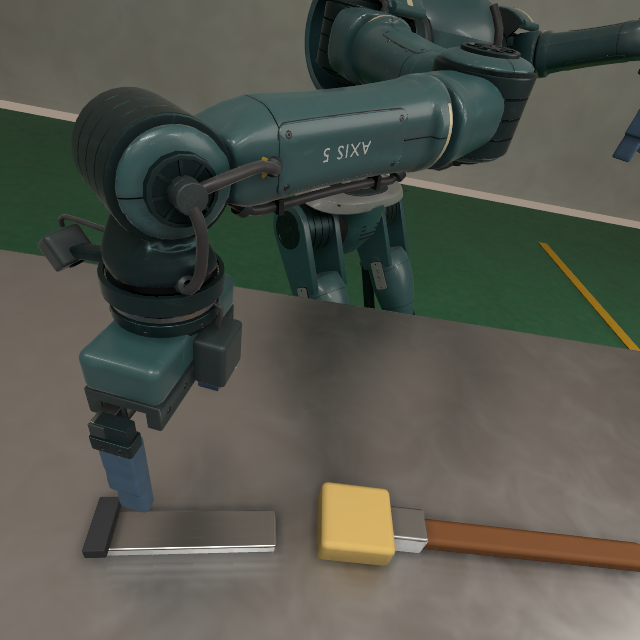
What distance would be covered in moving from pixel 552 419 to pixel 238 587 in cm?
40.5

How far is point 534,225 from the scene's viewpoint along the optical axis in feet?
11.587

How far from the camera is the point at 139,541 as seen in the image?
307 mm

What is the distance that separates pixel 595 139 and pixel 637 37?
375.9 centimetres

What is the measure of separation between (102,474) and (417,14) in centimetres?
65.0

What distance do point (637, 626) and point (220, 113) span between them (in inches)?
19.19

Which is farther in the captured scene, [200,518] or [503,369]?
[503,369]

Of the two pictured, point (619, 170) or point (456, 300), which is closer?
point (456, 300)

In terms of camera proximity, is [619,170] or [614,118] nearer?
[614,118]

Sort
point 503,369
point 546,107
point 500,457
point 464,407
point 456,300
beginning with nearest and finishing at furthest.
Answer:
point 500,457 → point 464,407 → point 503,369 → point 456,300 → point 546,107

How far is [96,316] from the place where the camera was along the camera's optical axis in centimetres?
50.0

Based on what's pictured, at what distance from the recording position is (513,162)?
12.609ft

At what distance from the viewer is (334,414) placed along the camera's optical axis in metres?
0.447

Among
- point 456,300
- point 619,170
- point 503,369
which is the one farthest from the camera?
point 619,170

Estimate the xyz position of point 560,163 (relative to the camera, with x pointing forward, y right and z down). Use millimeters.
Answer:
(3839, 2255, -1467)

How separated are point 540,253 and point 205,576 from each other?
10.975 feet

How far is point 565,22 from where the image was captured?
3185 millimetres

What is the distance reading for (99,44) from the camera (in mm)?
3342

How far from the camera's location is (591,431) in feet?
1.631

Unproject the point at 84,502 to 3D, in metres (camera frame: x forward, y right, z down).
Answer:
(0.331, -0.191, 0.148)

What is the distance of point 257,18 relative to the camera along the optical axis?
126.49 inches

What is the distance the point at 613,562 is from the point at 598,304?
2704mm

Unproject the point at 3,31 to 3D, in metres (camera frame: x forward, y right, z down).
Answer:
(3.302, -2.552, -2.326)
